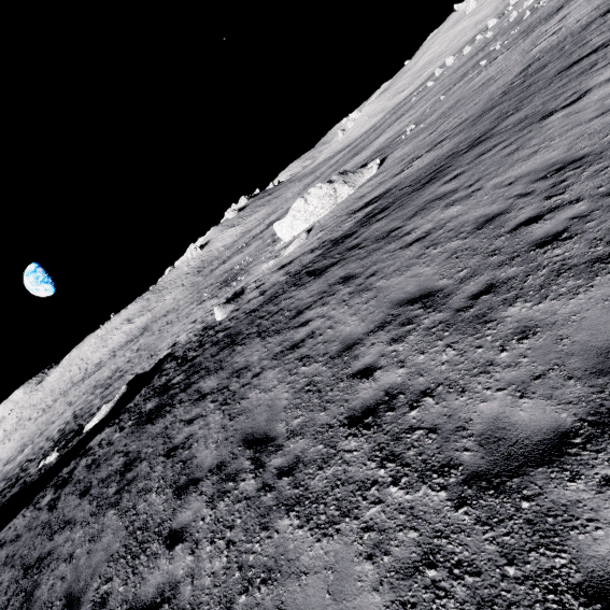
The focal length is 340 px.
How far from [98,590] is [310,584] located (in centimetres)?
460

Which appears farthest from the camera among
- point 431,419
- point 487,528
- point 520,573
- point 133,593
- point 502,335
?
point 133,593

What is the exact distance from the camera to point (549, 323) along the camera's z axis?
13.9ft

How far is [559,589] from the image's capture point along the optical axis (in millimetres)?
2436

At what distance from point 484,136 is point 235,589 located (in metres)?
15.6

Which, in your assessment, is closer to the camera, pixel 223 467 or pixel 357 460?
pixel 357 460

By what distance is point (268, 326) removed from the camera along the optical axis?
1216 centimetres

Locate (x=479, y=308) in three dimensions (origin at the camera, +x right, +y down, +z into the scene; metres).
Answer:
(2.66, 0.04, 5.37)

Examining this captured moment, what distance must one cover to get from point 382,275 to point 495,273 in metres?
3.41

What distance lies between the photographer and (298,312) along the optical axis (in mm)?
11193

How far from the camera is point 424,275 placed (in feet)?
24.6

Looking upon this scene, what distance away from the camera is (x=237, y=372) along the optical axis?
10330mm

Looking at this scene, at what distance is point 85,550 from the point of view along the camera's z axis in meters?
7.25

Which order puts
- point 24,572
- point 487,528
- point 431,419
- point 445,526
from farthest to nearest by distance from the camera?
point 24,572 > point 431,419 > point 445,526 > point 487,528

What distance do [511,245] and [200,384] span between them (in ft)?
32.4

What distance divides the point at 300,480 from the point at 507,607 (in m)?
2.81

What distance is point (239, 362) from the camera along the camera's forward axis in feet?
36.2

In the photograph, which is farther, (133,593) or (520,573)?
(133,593)

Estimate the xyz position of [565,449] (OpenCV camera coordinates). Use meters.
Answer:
(2.23, 1.23, 3.07)

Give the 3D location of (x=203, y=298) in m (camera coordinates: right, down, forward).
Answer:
(-11.01, -0.78, 36.95)

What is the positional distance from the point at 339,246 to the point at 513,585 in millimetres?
13267

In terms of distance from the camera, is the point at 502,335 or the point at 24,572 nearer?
the point at 502,335

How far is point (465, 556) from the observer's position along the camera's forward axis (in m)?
2.92
